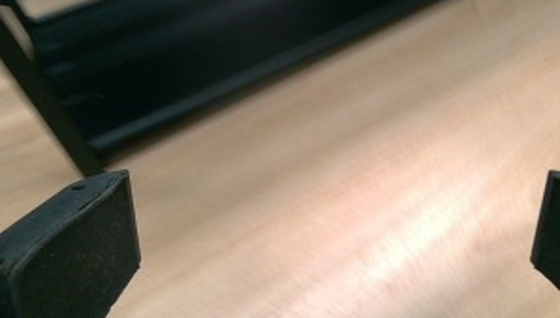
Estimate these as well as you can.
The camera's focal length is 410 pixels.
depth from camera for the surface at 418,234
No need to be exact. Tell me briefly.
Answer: Somewhere near 16 centimeters.
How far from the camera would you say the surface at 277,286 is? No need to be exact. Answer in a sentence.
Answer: It's about 15 centimeters away.
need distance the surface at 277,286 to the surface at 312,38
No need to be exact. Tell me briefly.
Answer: Estimated: 16 centimeters.
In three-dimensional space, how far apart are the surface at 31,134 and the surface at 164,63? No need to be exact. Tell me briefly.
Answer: 9 centimeters
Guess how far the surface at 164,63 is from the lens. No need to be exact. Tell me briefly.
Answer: 26 centimeters, roughly.
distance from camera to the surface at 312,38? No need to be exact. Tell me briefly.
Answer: Around 26 centimeters.
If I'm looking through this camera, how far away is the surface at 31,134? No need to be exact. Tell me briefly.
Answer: Estimated at 25 centimeters.
